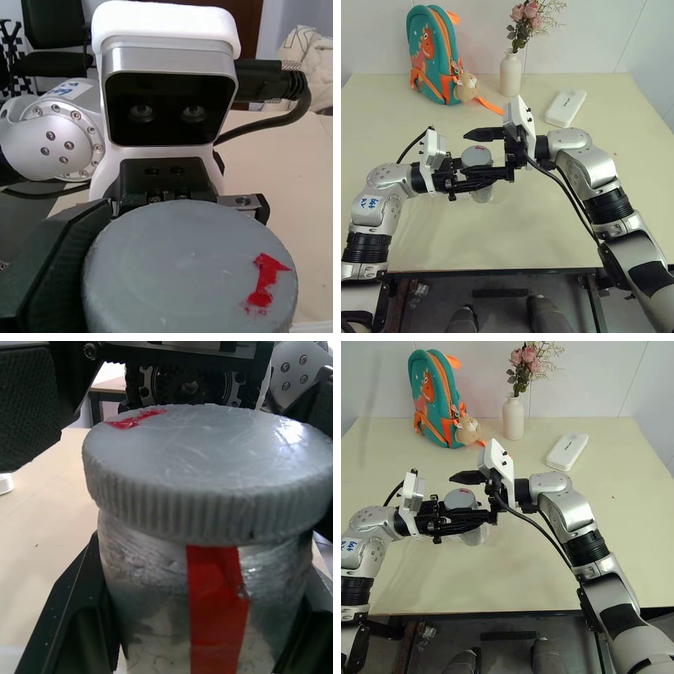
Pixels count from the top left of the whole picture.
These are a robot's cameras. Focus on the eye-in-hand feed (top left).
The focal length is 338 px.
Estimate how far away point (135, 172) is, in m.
0.128
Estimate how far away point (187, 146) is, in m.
0.137
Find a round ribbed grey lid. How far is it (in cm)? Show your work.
Location: (190, 292)
Edges: (82, 293), (297, 293)
Span in the image = 297 - 82 = 215 px
Physical span ≈ 4.3 cm
Depth = focal length × physical span / span in the image = 338 × 4.3 / 215 = 6.8 cm
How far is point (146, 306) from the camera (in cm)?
6.4
